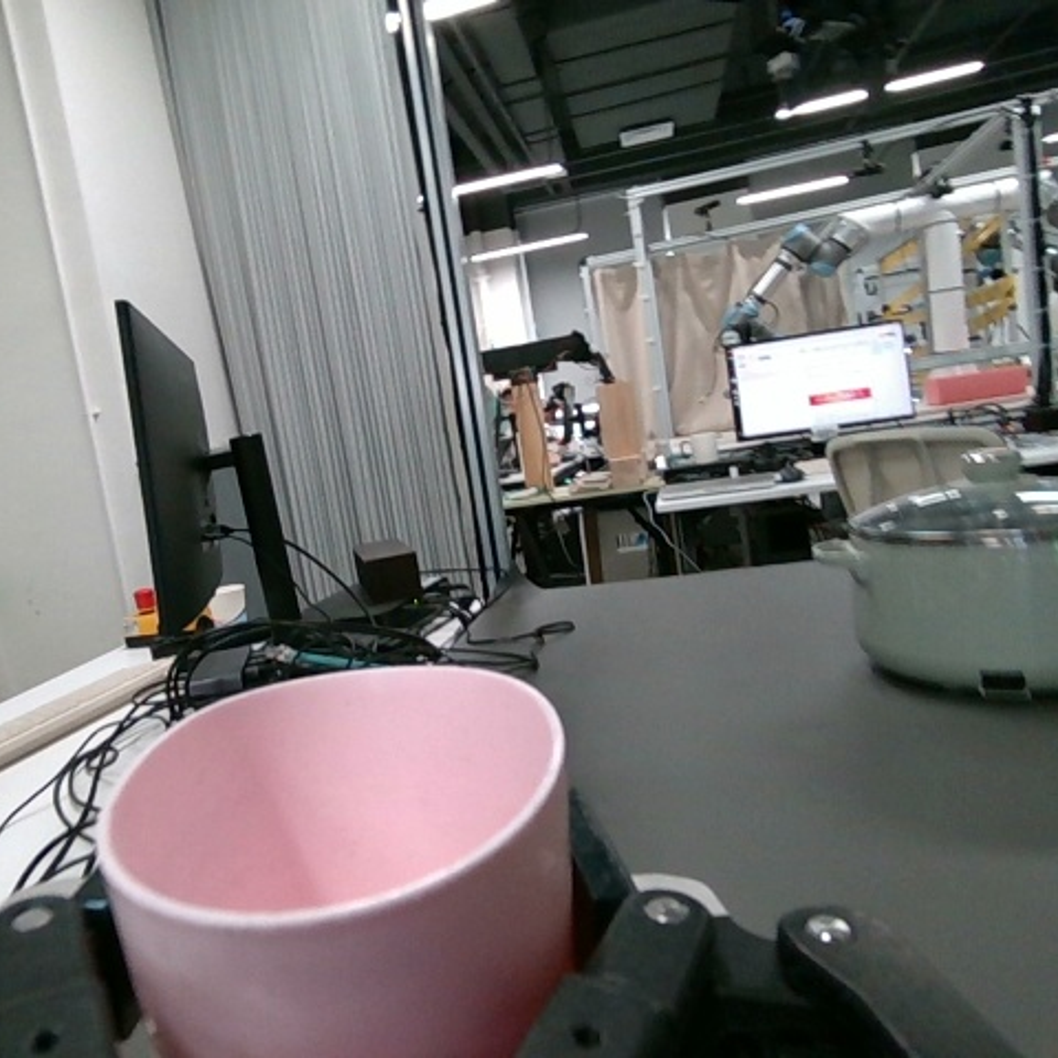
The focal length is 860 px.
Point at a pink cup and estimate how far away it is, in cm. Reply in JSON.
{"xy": [347, 865], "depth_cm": 16.5}
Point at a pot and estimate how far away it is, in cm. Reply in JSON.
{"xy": [997, 580], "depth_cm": 67.2}
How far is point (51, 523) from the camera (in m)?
2.406
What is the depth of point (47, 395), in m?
2.345
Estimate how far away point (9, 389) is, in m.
2.375
